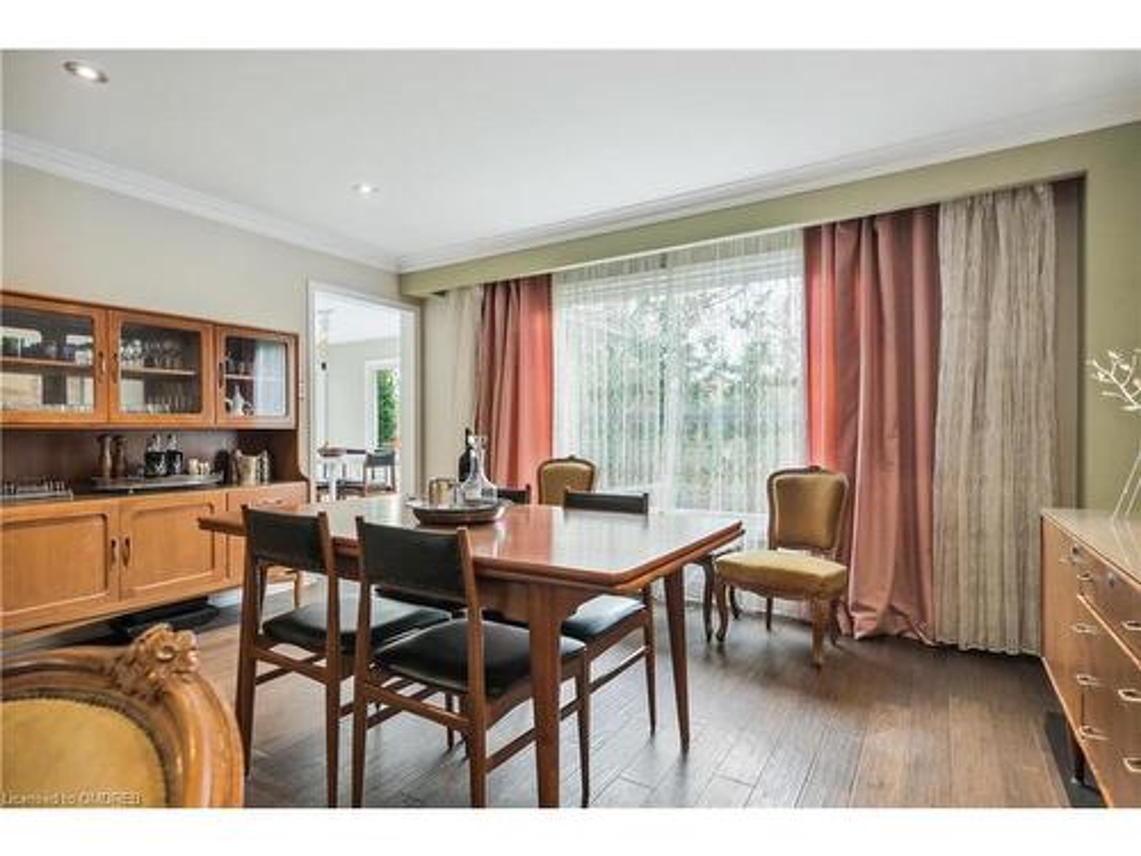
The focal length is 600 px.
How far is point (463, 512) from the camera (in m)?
2.061
